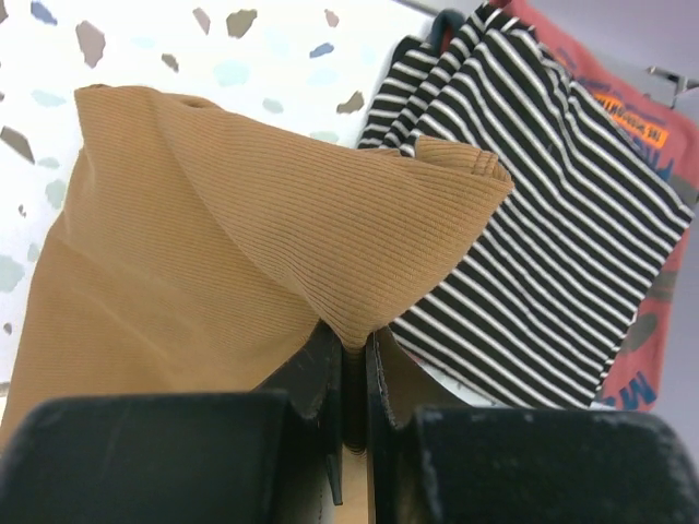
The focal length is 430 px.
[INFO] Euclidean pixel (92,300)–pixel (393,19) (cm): 22.9
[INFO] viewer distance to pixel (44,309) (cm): 16.7
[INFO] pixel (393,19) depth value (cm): 26.2
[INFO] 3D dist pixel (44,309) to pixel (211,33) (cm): 15.9
